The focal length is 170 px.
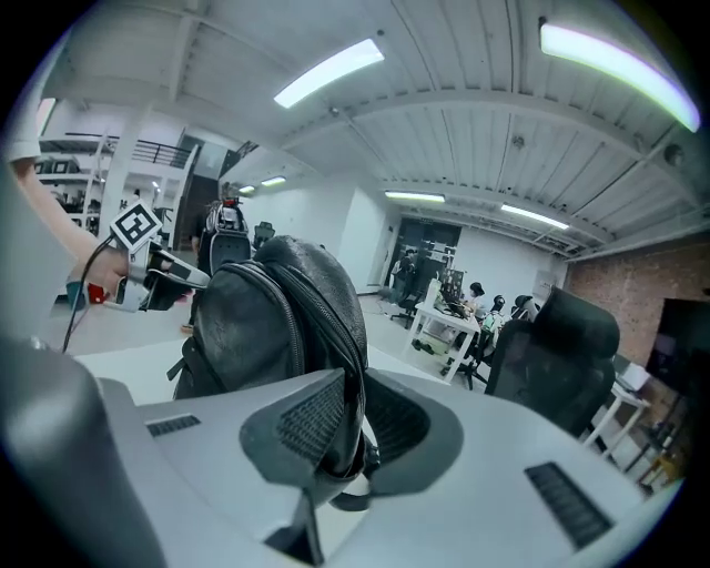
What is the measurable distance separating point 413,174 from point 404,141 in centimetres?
98.1

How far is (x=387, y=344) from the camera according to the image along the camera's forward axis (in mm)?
2279

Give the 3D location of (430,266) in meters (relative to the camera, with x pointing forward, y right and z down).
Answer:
(4.290, 2.095, -0.605)

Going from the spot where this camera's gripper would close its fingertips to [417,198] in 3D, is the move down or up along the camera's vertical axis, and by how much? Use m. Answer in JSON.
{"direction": "up", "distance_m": 1.793}

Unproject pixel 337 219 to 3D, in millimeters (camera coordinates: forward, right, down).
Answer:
(3291, -330, -1443)

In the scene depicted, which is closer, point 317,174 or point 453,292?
point 453,292

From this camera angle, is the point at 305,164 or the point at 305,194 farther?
the point at 305,194

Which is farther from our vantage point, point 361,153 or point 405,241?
point 405,241

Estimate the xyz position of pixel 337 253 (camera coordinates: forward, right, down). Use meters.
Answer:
(3.309, -0.322, -0.715)

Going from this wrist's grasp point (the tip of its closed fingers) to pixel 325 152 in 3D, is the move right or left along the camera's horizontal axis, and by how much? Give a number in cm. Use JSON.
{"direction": "left", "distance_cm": 54.5}

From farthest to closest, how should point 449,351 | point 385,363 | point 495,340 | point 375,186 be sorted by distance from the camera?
point 375,186 → point 449,351 → point 495,340 → point 385,363

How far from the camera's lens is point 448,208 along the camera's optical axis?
3395 mm

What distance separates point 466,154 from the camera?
172.7cm

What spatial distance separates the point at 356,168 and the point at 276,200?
9.422 ft

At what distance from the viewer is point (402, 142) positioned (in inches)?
78.31

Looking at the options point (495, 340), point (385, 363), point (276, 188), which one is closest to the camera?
point (385, 363)

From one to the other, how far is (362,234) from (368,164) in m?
1.500

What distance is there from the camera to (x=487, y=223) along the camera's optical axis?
10.691ft

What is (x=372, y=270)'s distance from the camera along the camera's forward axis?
456.2 cm

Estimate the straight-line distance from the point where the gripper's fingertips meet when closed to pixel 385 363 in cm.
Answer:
46.2

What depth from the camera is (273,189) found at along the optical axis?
15.221ft

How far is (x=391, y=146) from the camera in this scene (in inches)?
85.97

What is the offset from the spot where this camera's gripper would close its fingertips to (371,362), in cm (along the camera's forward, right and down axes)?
(39.7, 6.2, 17.9)

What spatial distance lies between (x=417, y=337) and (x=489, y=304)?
2.517 meters

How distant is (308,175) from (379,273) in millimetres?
3367

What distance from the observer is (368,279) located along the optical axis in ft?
14.934

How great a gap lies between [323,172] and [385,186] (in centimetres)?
147.4
